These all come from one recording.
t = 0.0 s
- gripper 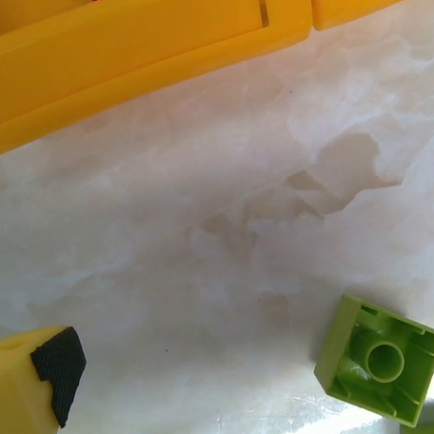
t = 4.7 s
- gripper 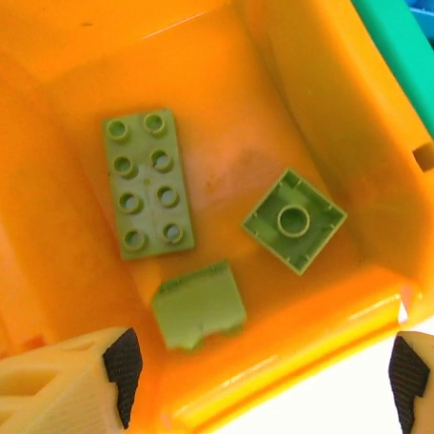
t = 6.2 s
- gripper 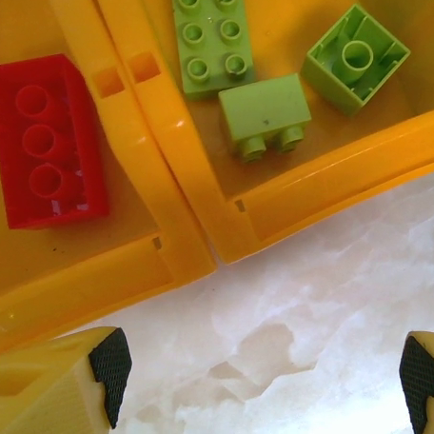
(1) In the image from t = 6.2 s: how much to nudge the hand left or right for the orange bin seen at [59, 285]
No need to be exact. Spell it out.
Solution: Left by seven centimetres.
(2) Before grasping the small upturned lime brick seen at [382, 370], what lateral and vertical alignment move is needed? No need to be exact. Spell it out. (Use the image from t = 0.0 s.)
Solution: Right by four centimetres, down by three centimetres.
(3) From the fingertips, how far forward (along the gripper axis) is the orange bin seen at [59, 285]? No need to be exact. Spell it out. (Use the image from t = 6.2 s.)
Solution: Three centimetres.
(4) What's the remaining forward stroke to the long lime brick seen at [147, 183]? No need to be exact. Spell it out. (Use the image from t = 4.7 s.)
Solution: Eight centimetres.
